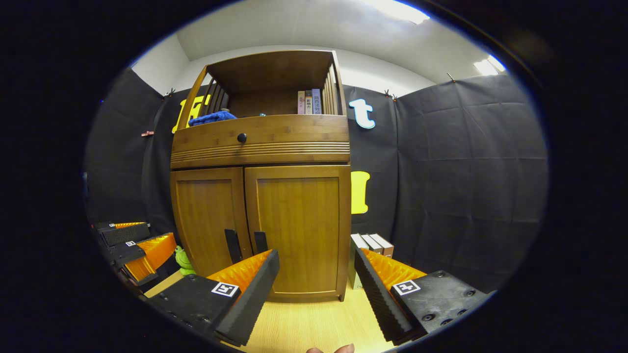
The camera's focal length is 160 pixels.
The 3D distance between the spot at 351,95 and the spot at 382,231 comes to 123.2 cm.
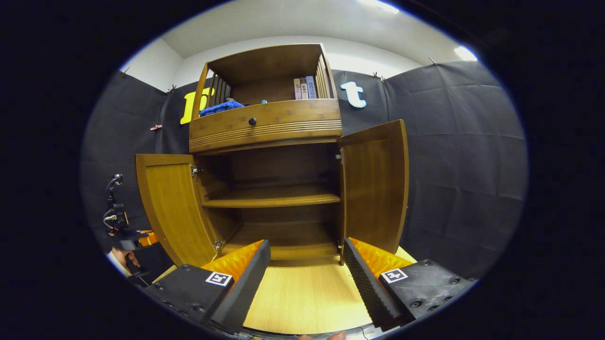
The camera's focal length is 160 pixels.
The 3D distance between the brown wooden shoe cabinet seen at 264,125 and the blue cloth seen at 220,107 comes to 22.4 cm.
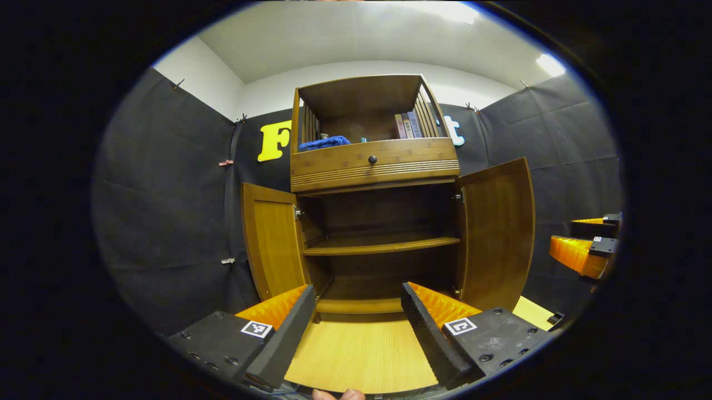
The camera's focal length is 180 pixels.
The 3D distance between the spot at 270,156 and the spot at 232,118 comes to 72.5 cm.
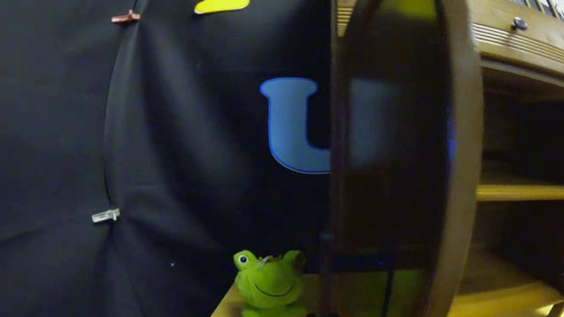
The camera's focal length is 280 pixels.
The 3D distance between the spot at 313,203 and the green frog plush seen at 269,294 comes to 37.6 cm.
